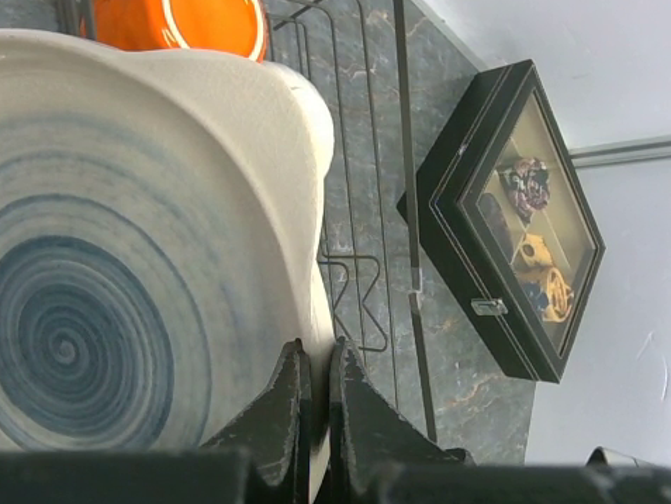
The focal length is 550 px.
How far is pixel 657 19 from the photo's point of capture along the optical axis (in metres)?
0.637

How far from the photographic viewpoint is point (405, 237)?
622 mm

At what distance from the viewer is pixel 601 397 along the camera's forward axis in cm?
82.4

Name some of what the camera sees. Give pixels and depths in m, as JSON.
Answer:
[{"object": "cream round plate", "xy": [71, 269], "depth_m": 0.172}]

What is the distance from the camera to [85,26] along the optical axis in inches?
13.22

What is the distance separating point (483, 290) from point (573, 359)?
328 millimetres

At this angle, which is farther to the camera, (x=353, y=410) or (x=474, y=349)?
(x=474, y=349)

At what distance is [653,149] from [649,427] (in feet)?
1.396

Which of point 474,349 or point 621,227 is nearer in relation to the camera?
point 474,349

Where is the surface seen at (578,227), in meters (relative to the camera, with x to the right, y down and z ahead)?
(0.346, -0.034, 0.788)

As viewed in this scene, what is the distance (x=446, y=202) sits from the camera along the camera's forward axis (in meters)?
0.567

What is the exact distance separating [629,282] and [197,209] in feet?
2.804

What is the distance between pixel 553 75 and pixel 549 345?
370 mm

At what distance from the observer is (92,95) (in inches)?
5.96

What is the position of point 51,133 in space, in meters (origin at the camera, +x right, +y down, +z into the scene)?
(-0.082, -0.034, 0.160)

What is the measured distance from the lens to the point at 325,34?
0.540 meters

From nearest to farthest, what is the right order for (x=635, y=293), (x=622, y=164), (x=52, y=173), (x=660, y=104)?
(x=52, y=173) → (x=660, y=104) → (x=635, y=293) → (x=622, y=164)

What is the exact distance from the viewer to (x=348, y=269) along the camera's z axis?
1.793 ft
